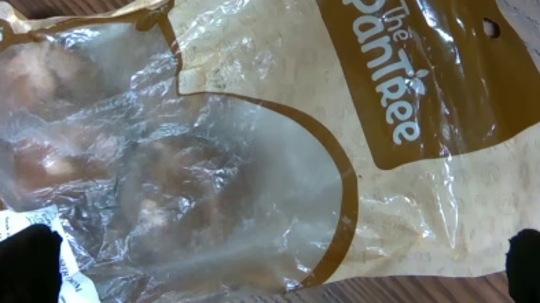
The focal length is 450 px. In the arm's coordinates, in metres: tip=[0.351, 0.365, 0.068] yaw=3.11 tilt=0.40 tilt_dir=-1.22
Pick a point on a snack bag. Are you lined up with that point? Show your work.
Snack bag: at (276, 132)
Where the gripper would land: (320, 185)
Error right in the picture ~ -0.014 m
Error up in the picture ~ 0.018 m
Picture right, in the arm's axes = (cos(yaw), sin(yaw)) = (cos(3.11), sin(3.11)) = (-1.000, 0.032)
Picture up, in the arm's axes = (-sin(yaw), cos(yaw)) = (-0.032, -1.000)
Move = error right * picture right + error up * picture up = -0.014 * (-1.000, 0.032) + 0.018 * (-0.032, -1.000) = (0.013, -0.018) m
Target = tip + move = (0.351, 0.365) + (0.013, -0.018) = (0.364, 0.347) m
Length of the move = sqrt(0.013**2 + (-0.018)**2) = 0.022 m
Lined up (within 0.02 m)? 0.022 >= 0.02, so no
